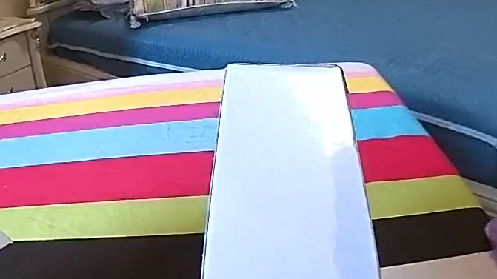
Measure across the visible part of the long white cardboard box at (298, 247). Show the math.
True size ≈ 3.4 cm
Edge pixels: (204, 247), (376, 247)
Apparent size = 376 - 204 = 172 px
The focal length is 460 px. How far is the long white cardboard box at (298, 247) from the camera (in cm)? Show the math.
Distance = focal length * true size / apparent size = 460 * 3.4 / 172 = 9.1 cm
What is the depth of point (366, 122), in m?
0.418
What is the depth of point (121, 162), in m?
0.364
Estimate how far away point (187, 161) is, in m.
0.361
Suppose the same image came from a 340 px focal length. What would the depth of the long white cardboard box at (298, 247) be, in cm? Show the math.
Distance = focal length * true size / apparent size = 340 * 3.4 / 172 = 6.7 cm
